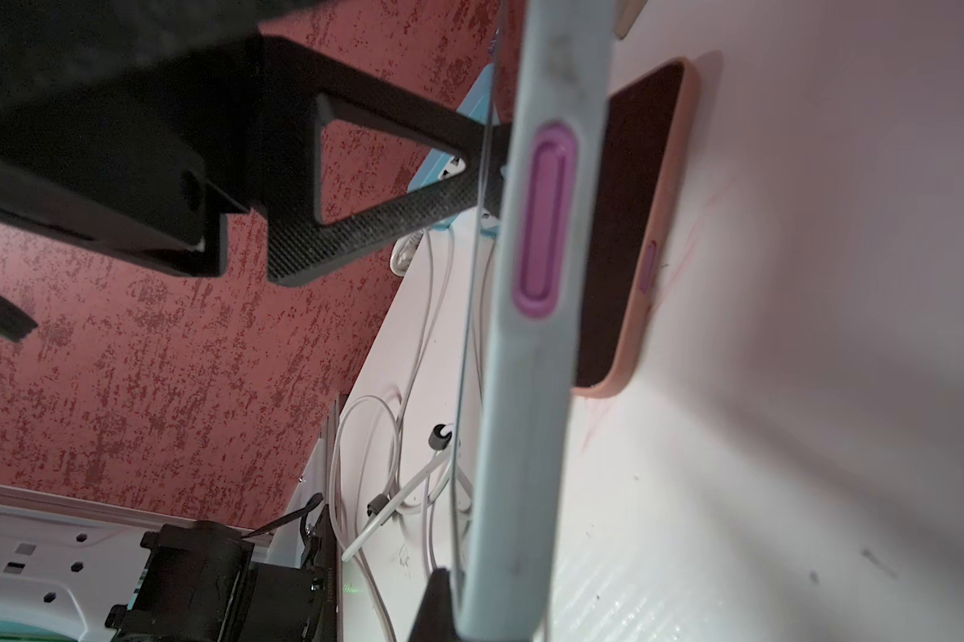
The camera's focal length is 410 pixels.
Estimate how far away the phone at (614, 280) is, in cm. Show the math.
Actual size ≈ 14.6 cm
Edge pixels: (590, 397), (660, 66)
Size in pixels = √((660 - 590)² + (397 - 66)²) = 338 px
Depth = focal length · actual size / size in pixels = 410 · 14.6 / 338 = 17.7 cm
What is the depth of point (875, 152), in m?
0.111
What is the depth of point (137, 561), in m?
0.298
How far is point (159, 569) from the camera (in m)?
0.301
